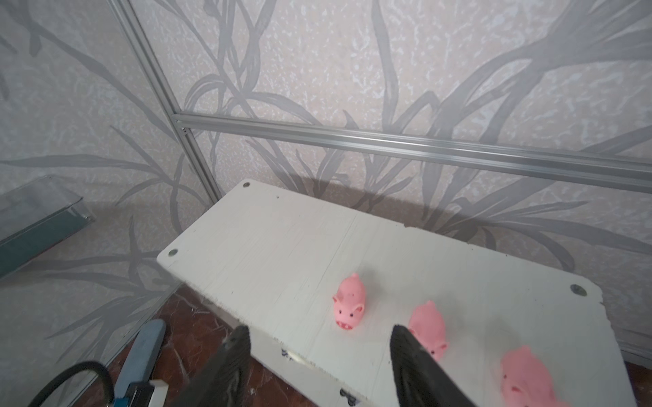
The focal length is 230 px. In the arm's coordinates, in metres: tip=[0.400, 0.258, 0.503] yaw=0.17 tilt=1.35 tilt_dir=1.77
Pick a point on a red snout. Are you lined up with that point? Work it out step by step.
Red snout: pixel (344, 325)
Going straight down, the gripper lands: below the image
Offset right in the image ~ 0.012 m
Offset up in the image ~ 0.064 m
Image right, in the arm's axes = (cos(yaw), sin(yaw)) = (cos(0.17), sin(0.17)) = (0.986, 0.169)
Image up, in the arm's axes = (-sin(yaw), cos(yaw)) = (-0.169, 0.986)
Move = offset right * image right + offset up * image up = 0.012 * (0.986, 0.169) + 0.064 * (-0.169, 0.986) = (0.001, 0.065) m
Goal = tip + move = (0.400, 0.258) + (0.001, 0.065) = (0.401, 0.323) m
Distance to move = sqrt(0.001**2 + 0.065**2) = 0.065 m
Lined up (within 0.02 m)? 0.065 >= 0.02, so no
